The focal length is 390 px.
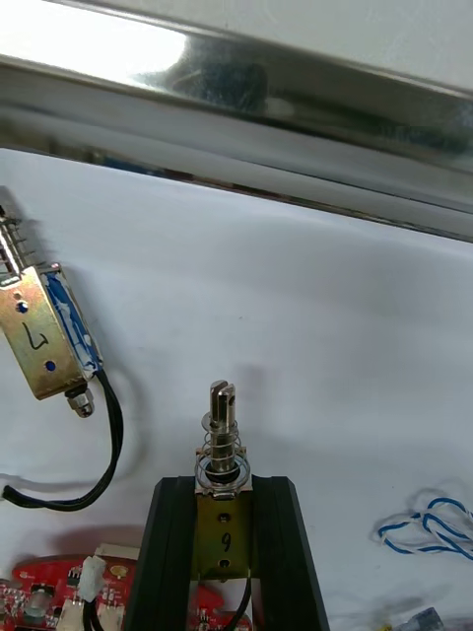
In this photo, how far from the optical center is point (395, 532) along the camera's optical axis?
0.429ft

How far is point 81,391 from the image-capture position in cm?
9.6

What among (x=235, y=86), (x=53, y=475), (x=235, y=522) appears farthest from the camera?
(x=53, y=475)

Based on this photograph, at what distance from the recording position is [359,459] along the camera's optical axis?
12.1 centimetres

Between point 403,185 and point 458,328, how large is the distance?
51 mm

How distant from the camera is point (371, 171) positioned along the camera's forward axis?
74 millimetres

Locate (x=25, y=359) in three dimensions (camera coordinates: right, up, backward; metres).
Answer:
(-0.048, -0.013, -0.091)

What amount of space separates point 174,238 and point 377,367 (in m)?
0.068

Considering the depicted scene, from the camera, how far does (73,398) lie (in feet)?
0.319

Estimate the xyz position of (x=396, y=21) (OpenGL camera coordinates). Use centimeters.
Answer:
(3.8, 6.3, -8.5)

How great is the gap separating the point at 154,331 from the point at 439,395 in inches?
3.39

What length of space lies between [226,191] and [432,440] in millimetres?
98

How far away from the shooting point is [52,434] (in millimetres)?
117

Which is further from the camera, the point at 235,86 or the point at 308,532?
the point at 308,532

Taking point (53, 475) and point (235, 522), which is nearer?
point (235, 522)

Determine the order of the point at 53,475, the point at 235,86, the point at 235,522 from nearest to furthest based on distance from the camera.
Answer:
the point at 235,86 → the point at 235,522 → the point at 53,475

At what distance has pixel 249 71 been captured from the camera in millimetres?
61

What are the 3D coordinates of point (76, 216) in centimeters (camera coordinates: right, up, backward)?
(-3.8, 2.2, -9.7)

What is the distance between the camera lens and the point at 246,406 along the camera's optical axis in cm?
11.4

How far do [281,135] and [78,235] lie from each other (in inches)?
2.28

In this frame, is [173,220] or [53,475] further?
[53,475]

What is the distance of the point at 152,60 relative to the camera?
6.0 cm
